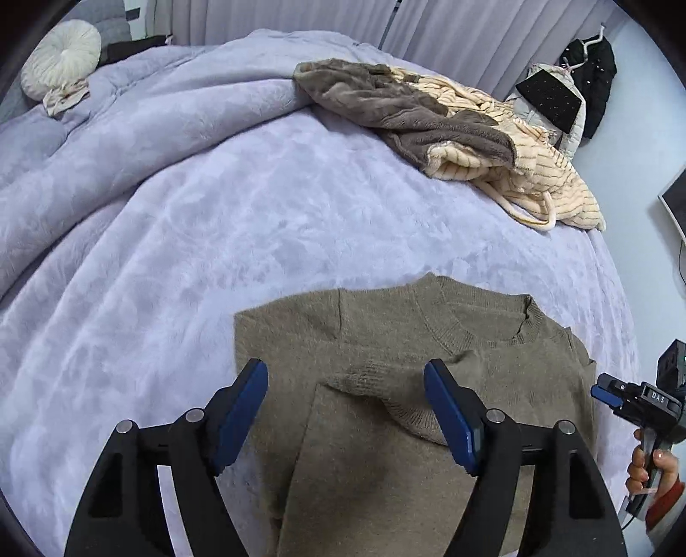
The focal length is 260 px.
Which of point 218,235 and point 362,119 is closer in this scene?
point 218,235

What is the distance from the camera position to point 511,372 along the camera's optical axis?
23.4 centimetres

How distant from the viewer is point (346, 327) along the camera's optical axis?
21.6 cm

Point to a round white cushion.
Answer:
[60,56]

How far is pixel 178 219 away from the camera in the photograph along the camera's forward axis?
0.736 ft

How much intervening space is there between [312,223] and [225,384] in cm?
17.3

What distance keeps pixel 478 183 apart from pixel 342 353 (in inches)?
14.92

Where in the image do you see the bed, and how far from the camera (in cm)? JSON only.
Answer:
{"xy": [215, 214], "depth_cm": 23.9}

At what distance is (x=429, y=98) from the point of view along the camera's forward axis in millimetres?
453

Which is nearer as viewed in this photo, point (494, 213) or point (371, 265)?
point (371, 265)

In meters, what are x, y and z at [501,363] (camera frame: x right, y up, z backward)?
(0.164, -0.076, -0.235)

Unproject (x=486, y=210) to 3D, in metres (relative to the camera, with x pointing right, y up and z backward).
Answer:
(0.212, 0.121, -0.343)

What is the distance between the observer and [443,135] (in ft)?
1.043

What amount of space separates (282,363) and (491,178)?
446 mm

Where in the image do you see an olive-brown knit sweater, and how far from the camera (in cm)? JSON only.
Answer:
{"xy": [386, 343], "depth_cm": 22.1}

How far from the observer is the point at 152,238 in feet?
0.682

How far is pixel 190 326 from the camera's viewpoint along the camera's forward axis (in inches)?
7.44

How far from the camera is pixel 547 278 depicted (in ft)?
1.016

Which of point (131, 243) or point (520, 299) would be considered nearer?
point (131, 243)

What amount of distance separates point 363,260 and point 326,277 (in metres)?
0.044
